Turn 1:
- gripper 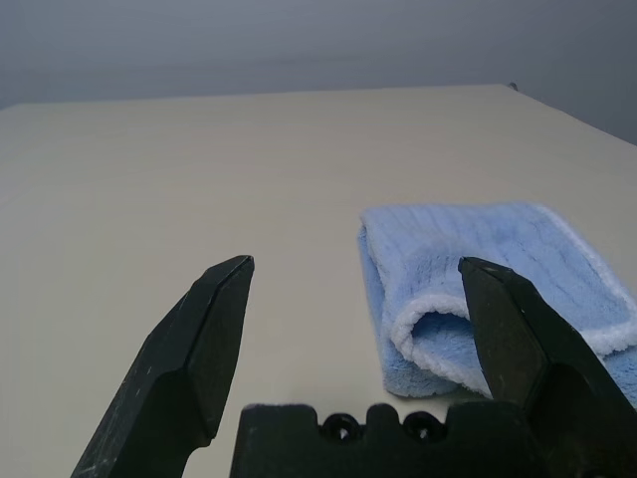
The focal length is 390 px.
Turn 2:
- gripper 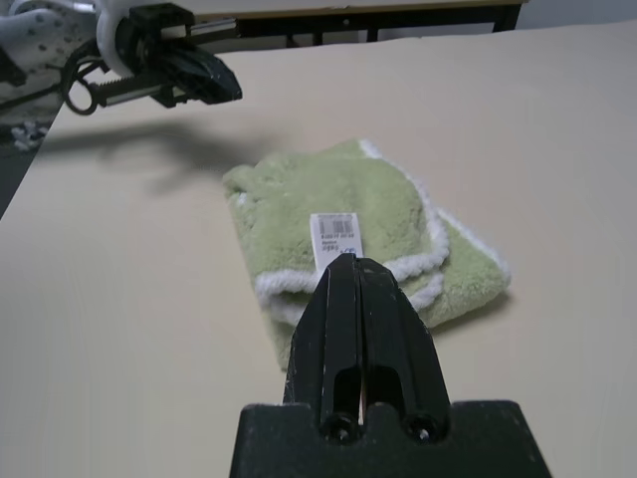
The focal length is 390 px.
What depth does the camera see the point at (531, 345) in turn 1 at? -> 7.9 centimetres.
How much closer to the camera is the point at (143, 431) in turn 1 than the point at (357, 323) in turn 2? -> 2.1 centimetres.
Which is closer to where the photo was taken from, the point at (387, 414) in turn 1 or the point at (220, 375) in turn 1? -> The point at (387, 414) in turn 1.
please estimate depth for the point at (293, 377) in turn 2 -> 7.8 centimetres.
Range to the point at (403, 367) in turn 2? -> 7.5 centimetres.
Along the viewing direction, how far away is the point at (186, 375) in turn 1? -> 7.6 centimetres.
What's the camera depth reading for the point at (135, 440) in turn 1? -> 6.4 centimetres.
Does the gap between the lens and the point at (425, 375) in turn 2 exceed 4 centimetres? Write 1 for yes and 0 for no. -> 1
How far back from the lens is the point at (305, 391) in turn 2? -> 7.3 centimetres.
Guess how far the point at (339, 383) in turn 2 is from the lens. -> 7.4 centimetres.
